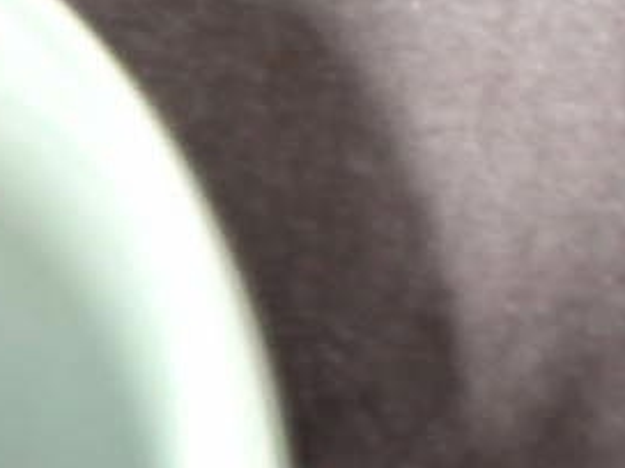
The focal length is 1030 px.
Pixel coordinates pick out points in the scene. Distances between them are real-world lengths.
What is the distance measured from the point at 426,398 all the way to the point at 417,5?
0.175 feet

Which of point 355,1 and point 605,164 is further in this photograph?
point 355,1

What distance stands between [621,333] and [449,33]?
0.046 metres

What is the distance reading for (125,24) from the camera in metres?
0.168

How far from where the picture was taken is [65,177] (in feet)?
0.472

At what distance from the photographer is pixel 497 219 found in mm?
134

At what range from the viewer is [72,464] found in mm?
142

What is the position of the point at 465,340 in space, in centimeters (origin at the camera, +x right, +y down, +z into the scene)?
(2.0, 1.4, 13.3)

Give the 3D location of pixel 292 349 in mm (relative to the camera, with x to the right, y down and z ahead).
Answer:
(-3, 16, 145)

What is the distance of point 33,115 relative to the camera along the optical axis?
0.480 feet

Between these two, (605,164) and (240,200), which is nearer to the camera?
(605,164)

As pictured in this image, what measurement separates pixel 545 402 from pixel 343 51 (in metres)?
0.057

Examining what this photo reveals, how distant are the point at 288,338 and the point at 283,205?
1.9 centimetres

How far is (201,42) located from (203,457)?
6.6 cm

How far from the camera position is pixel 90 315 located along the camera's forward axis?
0.142 m

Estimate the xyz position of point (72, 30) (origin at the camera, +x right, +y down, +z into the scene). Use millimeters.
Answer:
(-31, -26, 137)

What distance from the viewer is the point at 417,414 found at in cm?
13.4

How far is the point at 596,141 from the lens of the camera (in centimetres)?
13.0

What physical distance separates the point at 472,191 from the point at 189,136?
47 millimetres

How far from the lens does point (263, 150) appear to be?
0.152 metres

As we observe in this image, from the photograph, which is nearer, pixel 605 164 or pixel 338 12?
pixel 605 164
